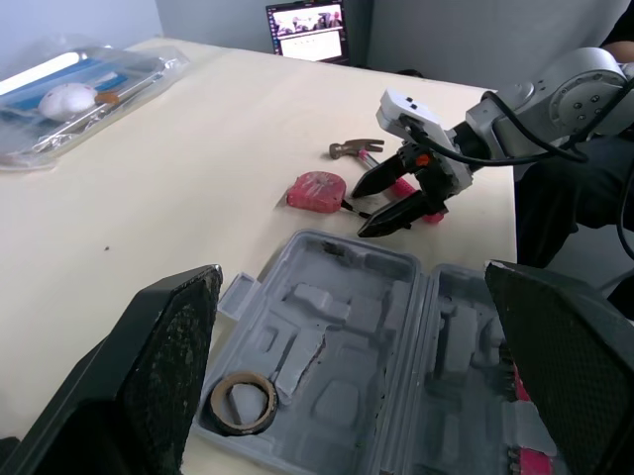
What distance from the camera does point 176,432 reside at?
71mm

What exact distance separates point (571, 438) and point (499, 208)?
1.287 ft

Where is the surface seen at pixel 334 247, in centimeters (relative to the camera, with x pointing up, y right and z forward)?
(-1.0, 1.3, 35.3)

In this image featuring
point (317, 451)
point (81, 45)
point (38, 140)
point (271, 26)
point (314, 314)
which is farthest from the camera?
point (271, 26)

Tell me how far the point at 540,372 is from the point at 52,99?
0.638m

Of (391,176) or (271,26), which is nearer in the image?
(391,176)

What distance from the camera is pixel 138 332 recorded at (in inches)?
2.57

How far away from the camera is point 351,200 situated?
431 millimetres

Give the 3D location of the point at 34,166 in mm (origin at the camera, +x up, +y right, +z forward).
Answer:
(84, -343, 463)

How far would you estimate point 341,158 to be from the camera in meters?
0.497

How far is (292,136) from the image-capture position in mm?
539

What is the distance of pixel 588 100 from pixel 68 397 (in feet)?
1.196

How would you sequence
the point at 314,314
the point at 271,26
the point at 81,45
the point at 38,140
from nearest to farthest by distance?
1. the point at 314,314
2. the point at 38,140
3. the point at 81,45
4. the point at 271,26

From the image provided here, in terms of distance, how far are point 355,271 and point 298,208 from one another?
114mm

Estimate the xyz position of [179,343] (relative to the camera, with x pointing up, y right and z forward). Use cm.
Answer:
(-2.1, -2.7, 7.4)

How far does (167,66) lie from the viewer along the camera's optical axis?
0.648 m

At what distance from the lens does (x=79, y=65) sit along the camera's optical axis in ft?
2.002

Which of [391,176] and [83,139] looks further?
[83,139]

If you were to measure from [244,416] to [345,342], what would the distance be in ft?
0.277

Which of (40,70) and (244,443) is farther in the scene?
(40,70)

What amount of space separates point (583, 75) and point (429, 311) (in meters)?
0.211

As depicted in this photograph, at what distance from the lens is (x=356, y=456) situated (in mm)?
225

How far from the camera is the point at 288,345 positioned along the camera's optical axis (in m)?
0.275
